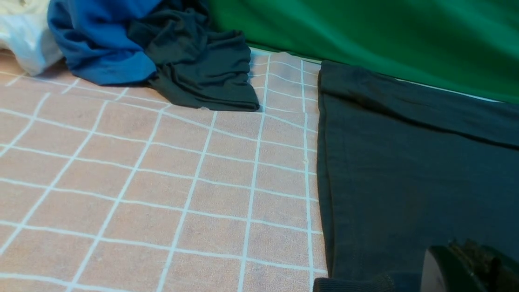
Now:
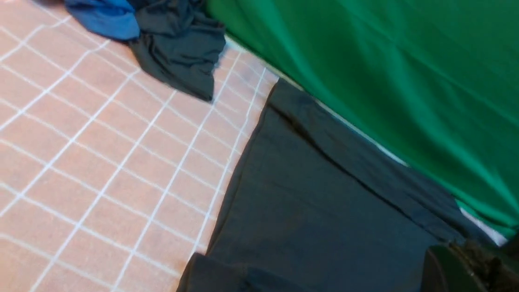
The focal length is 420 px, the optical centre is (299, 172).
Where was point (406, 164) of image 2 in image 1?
[499, 101]
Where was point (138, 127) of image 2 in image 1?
[191, 161]
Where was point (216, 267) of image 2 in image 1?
[350, 290]
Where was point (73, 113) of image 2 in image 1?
[110, 170]
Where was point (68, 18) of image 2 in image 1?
[77, 81]
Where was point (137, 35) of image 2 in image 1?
[154, 70]
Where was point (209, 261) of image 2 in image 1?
[337, 286]
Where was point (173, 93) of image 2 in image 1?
[215, 115]
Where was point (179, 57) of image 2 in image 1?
[208, 78]
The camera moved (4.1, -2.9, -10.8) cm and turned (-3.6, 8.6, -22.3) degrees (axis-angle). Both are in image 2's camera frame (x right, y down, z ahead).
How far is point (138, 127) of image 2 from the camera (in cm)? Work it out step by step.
In image 1: (191, 161)
Lens distortion: small
Without the rotation = (191, 161) rotated by (3.6, -8.6, 22.3) degrees = (140, 79)
Disparity in y = 79 - 127 = -48 px
Pixels from centre = 79 - 172 = -93 px
Depth = (focal length · move down - pixels from centre · move ahead) / disparity = (420 · (-2.9) - (-93) · (-10.8)) / (-48) = (-1218 - 1004.4) / (-48) = -2222.4 / (-48) = 46.3 cm
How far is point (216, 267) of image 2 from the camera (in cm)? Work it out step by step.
In image 1: (350, 290)
Lens distortion: small
Without the rotation = (350, 290) rotated by (3.6, -8.6, 22.3) degrees = (245, 261)
Disparity in x = 245 - 216 = 29 px
Pixels from centre = 245 - 299 = -54 px
Depth = (focal length · move right - pixels from centre · move ahead) / disparity = (420 · 4.1 - (-54) · (-10.8)) / 29 = (1722 - 583.2) / 29 = 1138.8 / 29 = 39.3 cm
